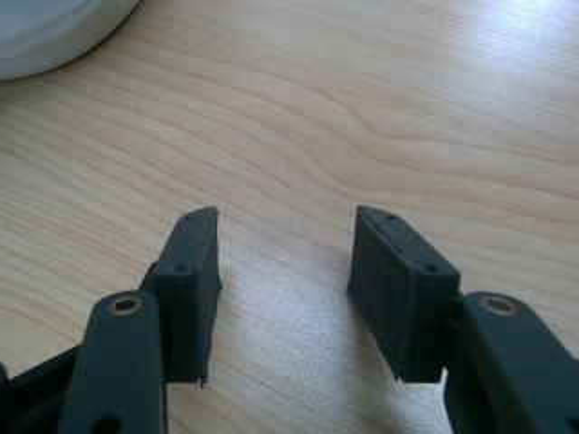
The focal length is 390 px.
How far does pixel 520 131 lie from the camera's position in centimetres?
14.7

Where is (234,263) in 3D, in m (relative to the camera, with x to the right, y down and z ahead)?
(-0.017, 0.014, 0.117)

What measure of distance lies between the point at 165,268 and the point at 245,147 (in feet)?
0.261

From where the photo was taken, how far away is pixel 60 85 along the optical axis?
15.8 cm

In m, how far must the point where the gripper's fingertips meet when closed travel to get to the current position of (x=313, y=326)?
0.023

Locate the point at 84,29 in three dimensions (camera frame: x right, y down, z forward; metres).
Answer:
(-0.084, -0.077, 0.152)

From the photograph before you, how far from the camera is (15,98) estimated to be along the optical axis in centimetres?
15.3

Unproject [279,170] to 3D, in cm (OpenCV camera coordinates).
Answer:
(-0.4, -1.6, 13.6)

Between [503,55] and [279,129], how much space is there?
0.100m

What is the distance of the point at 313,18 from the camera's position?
0.597 ft

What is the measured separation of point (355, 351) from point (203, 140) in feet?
0.292

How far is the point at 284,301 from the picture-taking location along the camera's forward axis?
4.40 inches

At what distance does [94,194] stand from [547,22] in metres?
0.200

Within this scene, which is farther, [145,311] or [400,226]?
[400,226]

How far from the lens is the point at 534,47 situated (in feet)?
0.564

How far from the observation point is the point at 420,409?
99 mm

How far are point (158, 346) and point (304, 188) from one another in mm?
84

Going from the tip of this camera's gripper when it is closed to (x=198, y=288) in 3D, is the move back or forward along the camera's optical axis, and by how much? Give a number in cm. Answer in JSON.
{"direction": "back", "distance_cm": 4.3}

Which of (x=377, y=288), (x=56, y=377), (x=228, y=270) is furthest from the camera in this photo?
(x=228, y=270)

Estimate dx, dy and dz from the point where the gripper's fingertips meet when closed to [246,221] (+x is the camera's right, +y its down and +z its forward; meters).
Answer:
(-0.012, -0.007, 0.013)

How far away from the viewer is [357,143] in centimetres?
14.3

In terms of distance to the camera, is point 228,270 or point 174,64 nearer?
point 228,270

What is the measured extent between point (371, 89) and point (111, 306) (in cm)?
13.0

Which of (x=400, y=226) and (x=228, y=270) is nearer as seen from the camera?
(x=400, y=226)

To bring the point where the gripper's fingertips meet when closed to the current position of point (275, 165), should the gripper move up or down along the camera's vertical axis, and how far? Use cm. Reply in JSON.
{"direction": "up", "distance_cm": 2.6}

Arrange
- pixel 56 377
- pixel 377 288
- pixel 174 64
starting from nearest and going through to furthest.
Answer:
pixel 56 377
pixel 377 288
pixel 174 64

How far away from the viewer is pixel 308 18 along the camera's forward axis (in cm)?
18.2
